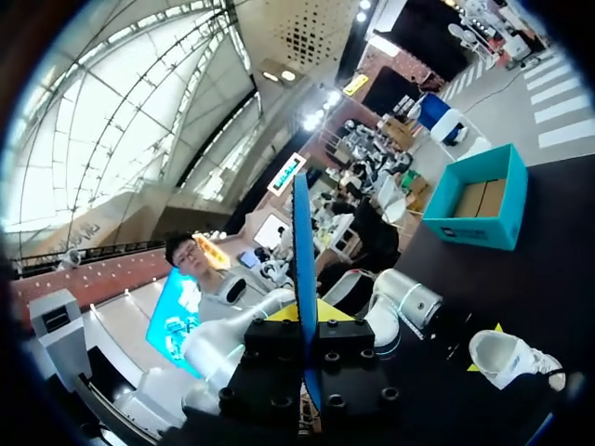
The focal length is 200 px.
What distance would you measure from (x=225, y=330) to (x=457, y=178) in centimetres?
98.2

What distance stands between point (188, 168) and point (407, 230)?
5743 mm

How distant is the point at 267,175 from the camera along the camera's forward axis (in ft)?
22.875

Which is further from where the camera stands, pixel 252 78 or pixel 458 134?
pixel 252 78

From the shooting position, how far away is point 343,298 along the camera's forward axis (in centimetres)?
146.0

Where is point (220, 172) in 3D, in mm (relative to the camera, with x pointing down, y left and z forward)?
(-1947, 3100, 6072)

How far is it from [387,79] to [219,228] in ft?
26.434

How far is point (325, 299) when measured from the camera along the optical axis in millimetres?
1444

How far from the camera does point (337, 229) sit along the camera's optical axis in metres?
2.821

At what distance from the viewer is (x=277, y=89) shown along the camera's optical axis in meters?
5.138

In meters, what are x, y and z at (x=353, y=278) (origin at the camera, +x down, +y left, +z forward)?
(0.374, -0.325, 1.418)

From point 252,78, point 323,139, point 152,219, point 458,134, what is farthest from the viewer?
point 323,139

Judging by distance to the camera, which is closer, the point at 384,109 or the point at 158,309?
the point at 158,309

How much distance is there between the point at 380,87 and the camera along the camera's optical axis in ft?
15.618

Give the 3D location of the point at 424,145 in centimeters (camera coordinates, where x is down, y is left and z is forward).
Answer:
(-183.7, -250.9, 350.9)

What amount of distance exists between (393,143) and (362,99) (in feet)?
6.964

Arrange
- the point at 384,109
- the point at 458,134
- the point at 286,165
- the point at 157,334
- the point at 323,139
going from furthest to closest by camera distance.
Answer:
the point at 286,165 → the point at 323,139 → the point at 384,109 → the point at 458,134 → the point at 157,334

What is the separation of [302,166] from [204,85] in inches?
168.69

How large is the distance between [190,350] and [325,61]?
701.8 cm

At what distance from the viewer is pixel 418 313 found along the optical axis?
371 mm

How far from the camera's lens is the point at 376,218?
6.057ft

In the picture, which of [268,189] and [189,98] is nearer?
[189,98]

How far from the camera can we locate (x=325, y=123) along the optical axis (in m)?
5.773
